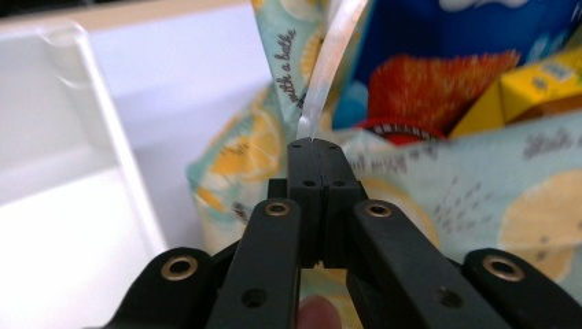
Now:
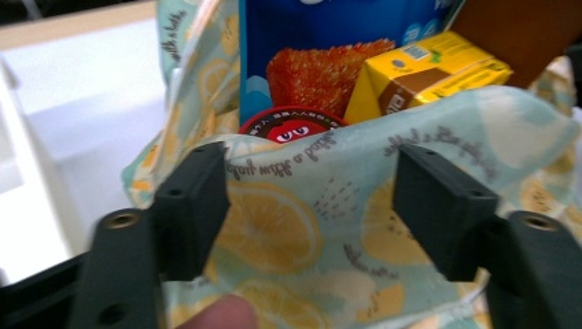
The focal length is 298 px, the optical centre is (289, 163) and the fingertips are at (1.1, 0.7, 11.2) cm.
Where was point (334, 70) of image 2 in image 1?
[449, 83]
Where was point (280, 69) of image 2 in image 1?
[388, 77]
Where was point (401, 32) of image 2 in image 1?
[529, 44]
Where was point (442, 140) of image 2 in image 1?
out of view
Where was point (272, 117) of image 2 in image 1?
[373, 130]
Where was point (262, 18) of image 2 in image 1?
[386, 18]
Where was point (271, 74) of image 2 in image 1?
[374, 82]
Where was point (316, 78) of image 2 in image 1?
[426, 91]
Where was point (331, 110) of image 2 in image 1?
[430, 127]
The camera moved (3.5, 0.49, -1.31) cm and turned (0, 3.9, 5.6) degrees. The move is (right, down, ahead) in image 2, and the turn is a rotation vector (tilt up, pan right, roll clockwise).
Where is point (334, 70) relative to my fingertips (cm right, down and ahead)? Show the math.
Match in image 1: (449, 83)
Lens distortion: small
Without the rotation = (449, 83) rotated by (0, -3.9, -5.6) degrees = (416, 72)
Parallax in x = 416 − 334 = 82 px
Pixels from centre = 416 − 289 = 127 px
Depth = (focal length × move right − pixels from centre × move ahead) ÷ parallax = (298 × 3.5 − 127 × (-1.31)) ÷ 82 = (1043 − (-166.37)) ÷ 82 = 1209.37 ÷ 82 = 14.7 cm
Right of the camera = (x − centre x) × depth ÷ focal length = (334 − 289) × 14.7 ÷ 298 = 2.2 cm
Down from the camera = (y − centre y) × depth ÷ focal length = (70 − 163) × 14.7 ÷ 298 = -4.6 cm
Offset = (right, down, depth) − fingertips = (2.2, -4.6, 14.7) − (1.1, 0.7, 11.2) = (1.1, -5.3, 3.5) cm
Would the fingertips close on that exact spot? no
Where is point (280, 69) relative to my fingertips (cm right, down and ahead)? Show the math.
Match in image 1: (388, 77)
Lens distortion: small
Without the rotation = (388, 77) rotated by (0, -3.9, -5.6) degrees = (357, 71)
Parallax in x = 357 − 280 = 77 px
Pixels from centre = 357 − 289 = 68 px
Depth = (focal length × move right − pixels from centre × move ahead) ÷ parallax = (298 × 3.5 − 68 × (-1.31)) ÷ 77 = (1043 − (-89.08)) ÷ 77 = 1132.08 ÷ 77 = 14.7 cm
Right of the camera = (x − centre x) × depth ÷ focal length = (280 − 289) × 14.7 ÷ 298 = -0.4 cm
Down from the camera = (y − centre y) × depth ÷ focal length = (69 − 163) × 14.7 ÷ 298 = -4.6 cm
Offset = (right, down, depth) − fingertips = (-0.4, -4.6, 14.7) − (1.1, 0.7, 11.2) = (-1.5, -5.3, 3.5) cm
Would the fingertips close on that exact spot? no
